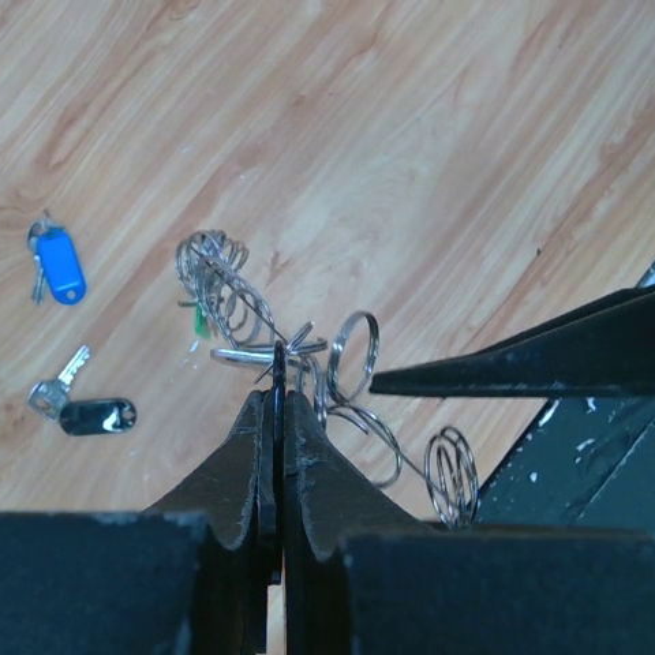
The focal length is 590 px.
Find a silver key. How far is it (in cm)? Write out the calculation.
Location: (49, 392)
Endpoints: (39, 412), (78, 349)
Apparent size = √((78 - 39)² + (412 - 349)²) = 74 px
Actual size ≈ 4.7 cm
Depth = focal length × actual size / apparent size = 590 × 4.7 / 74 = 37.5 cm
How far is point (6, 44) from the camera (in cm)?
37.5
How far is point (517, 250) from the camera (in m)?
0.402
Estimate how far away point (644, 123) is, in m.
0.408
